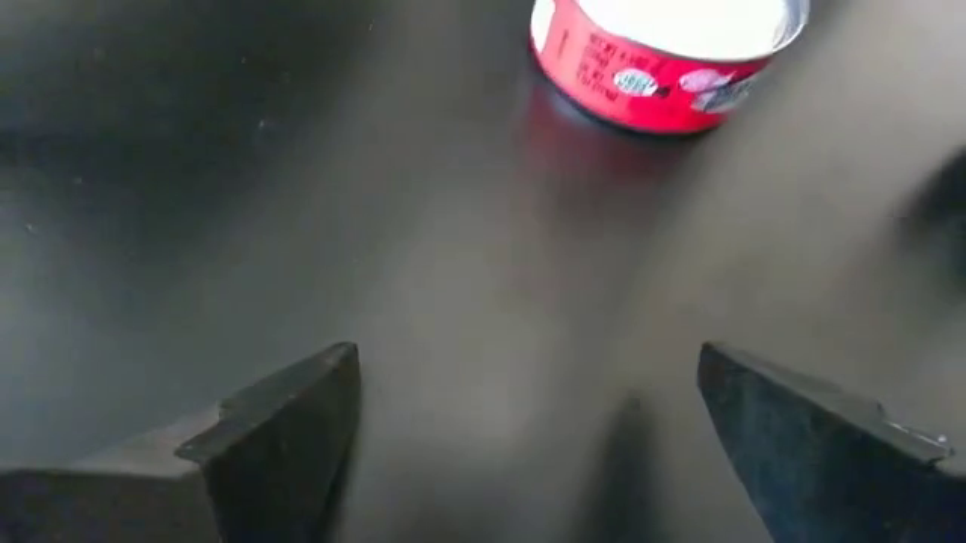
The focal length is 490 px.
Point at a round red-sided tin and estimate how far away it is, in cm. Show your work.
Pixel: (666, 92)
Opposite edges: (542, 67), (764, 67)
Apparent size = 764 - 542 = 222 px
Actual size ~ 7.0 cm
Depth = focal length * actual size / apparent size = 490 * 7.0 / 222 = 15.5 cm
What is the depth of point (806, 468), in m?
0.075
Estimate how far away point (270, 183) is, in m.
0.139
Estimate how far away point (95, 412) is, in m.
0.105
